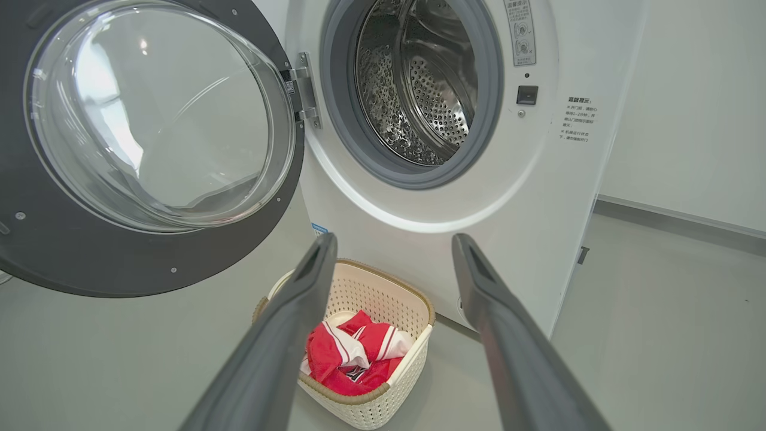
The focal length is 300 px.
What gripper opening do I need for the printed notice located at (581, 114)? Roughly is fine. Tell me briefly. Around 3 centimetres, I'd say.
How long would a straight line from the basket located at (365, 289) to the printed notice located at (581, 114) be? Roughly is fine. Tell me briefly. About 44 centimetres apart.
